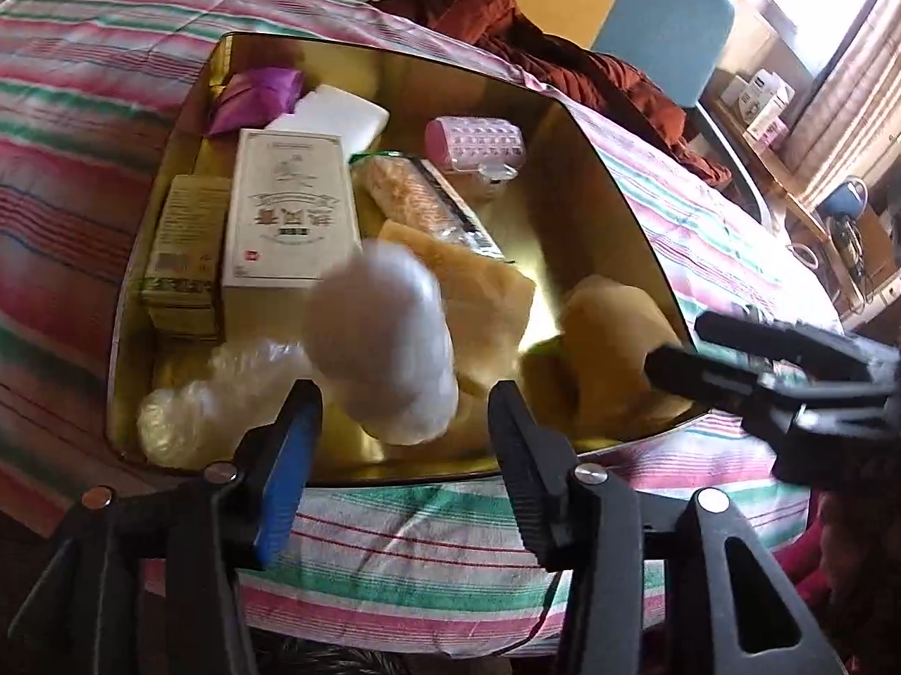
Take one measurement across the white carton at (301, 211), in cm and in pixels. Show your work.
Physical size ~ 5.2 cm
Opposite edges: (229, 205), (356, 217)
Size in pixels = sqrt((356 - 229)**2 + (217 - 205)**2) = 128 px
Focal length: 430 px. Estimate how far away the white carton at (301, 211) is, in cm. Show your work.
Depth = focal length * physical size / size in pixels = 430 * 5.2 / 128 = 17.5 cm
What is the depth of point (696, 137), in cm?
121.8
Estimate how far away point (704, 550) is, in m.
0.049
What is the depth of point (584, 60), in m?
0.581
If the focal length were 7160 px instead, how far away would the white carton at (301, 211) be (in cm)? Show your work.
Depth = focal length * physical size / size in pixels = 7160 * 5.2 / 128 = 290.9 cm
